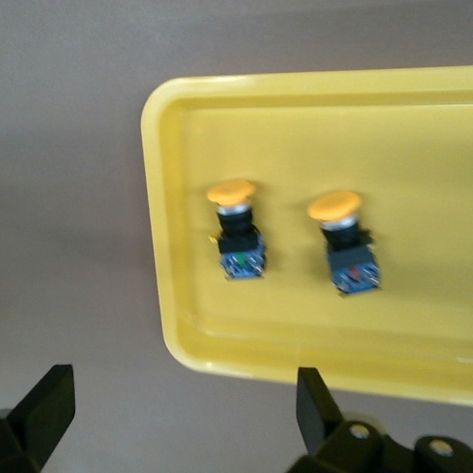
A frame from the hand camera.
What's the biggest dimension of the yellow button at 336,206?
Around 1.5 in

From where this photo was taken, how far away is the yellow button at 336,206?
Around 11.1 in

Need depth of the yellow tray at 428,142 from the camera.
Around 10.9 in

